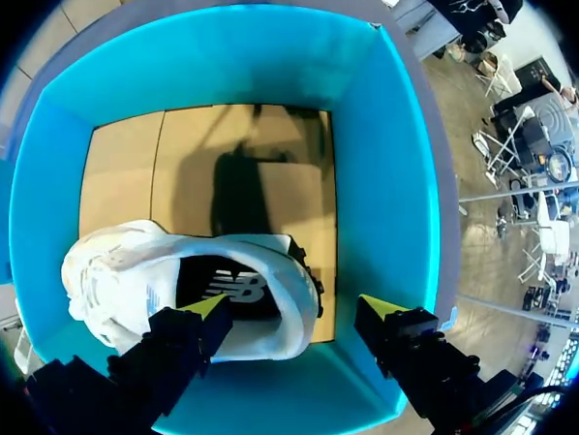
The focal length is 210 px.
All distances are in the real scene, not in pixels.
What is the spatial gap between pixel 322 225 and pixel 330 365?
150 mm

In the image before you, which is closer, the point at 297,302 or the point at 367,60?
the point at 297,302

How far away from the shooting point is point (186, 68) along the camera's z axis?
0.457 feet

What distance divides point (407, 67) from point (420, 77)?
0.035 meters

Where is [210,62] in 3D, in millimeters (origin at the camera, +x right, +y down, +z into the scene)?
(-74, -143, 139)

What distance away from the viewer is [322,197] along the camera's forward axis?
221 millimetres

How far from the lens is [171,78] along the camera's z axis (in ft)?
0.489

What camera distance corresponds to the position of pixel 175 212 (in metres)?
0.199

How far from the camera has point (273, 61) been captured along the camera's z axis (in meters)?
0.147

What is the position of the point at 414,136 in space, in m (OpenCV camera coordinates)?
(0.071, -0.047, 0.094)

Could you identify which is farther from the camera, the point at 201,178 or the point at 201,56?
the point at 201,178

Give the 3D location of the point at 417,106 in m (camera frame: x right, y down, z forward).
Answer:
(0.076, -0.067, 0.092)

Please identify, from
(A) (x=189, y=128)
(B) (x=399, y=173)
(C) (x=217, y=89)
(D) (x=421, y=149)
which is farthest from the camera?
(A) (x=189, y=128)

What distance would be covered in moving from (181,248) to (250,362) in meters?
0.136

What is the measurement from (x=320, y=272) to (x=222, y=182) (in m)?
0.143

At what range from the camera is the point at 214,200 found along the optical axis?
8.10 inches

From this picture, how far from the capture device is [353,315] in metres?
0.173

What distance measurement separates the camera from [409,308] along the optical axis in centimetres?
9.8

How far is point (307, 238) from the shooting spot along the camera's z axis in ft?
0.708

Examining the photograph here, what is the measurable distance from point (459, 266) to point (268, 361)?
1.081 feet

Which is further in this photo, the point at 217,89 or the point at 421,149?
the point at 217,89

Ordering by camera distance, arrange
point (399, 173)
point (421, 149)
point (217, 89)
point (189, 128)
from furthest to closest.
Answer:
1. point (189, 128)
2. point (217, 89)
3. point (399, 173)
4. point (421, 149)

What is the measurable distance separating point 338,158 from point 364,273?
126 millimetres
